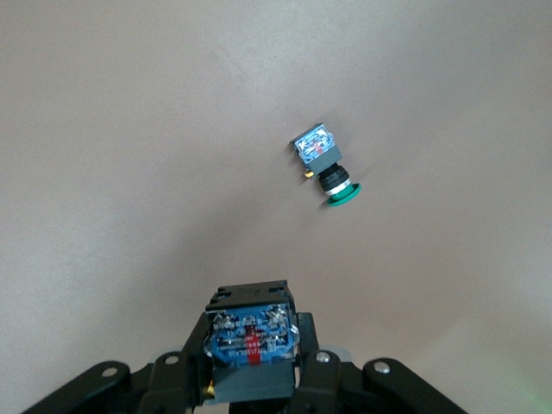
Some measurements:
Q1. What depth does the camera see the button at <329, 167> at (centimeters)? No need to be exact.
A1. 33 centimeters

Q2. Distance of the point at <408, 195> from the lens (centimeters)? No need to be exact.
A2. 36 centimeters

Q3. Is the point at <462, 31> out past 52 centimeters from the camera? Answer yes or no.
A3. no

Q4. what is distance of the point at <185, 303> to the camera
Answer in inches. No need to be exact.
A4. 15 inches

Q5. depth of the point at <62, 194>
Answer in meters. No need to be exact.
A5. 0.33 meters

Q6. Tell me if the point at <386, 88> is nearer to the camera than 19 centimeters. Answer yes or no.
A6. no

